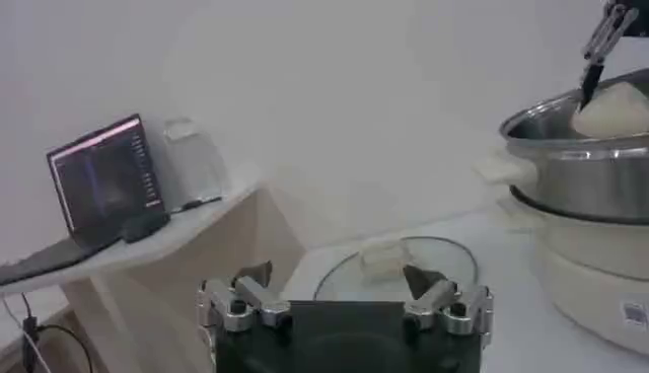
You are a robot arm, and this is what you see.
### how far pixel x=544, y=276 from the open laptop at x=101, y=182
Options: 1006 mm | 2054 mm
1006 mm

### In terms of distance from the camera, by what margin does pixel x=502, y=104 exceed pixel x=544, y=276?
Options: 247 mm | 67 mm | 129 mm | 35 mm
247 mm

### please estimate depth for the open laptop at x=101, y=182
Options: 1494 mm | 901 mm
901 mm

### What depth does the camera see pixel x=366, y=266 at?
Options: 604 mm | 335 mm | 1958 mm | 1088 mm
604 mm

### Compared with pixel x=477, y=29, is pixel x=285, y=77 farther from the camera?
Options: Yes | No
Yes

